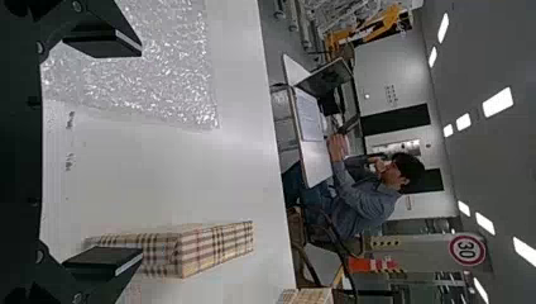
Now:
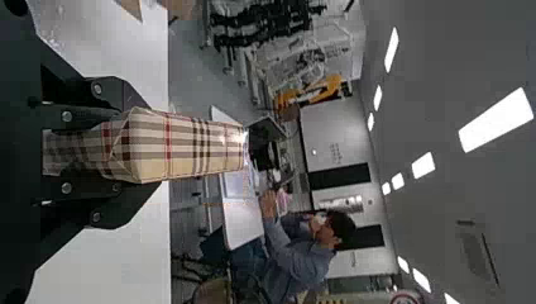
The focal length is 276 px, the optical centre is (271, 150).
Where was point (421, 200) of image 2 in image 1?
[491, 142]
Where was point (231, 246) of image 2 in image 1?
[310, 184]
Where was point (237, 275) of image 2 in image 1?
[306, 212]
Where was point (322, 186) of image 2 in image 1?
[376, 131]
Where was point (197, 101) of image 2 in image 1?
hidden
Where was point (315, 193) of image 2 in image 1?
[368, 138]
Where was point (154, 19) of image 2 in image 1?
out of view
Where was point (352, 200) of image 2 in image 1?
[408, 144]
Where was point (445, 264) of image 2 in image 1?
[515, 207]
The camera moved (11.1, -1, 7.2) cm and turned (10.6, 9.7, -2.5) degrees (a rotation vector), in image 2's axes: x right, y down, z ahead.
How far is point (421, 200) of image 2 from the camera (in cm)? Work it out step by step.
Match in image 1: (491, 142)
Lens distortion: small
Corrected for the turn = (491, 142) rotated by (-10.6, -9.7, 2.5) degrees = (425, 199)
Parallax in x = 425 - 421 = 4 px, too small to triangulate
Depth: about 462.3 cm
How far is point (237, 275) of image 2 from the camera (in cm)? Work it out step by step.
Match in image 1: (306, 212)
Lens distortion: small
Corrected for the turn = (306, 212) rotated by (-10.6, -9.7, 2.5) degrees = (256, 269)
Parallax in x = 256 - 237 = 19 px
Pixels from centre = 256 - 271 = -15 px
Depth = (focal length * move right - pixels from centre * move ahead) / parallax = (276 * 11.1 - (-15) * 7.2) / 19 = (3063.6 - (-108)) / 19 = 3171.6 / 19 = 166.9 cm
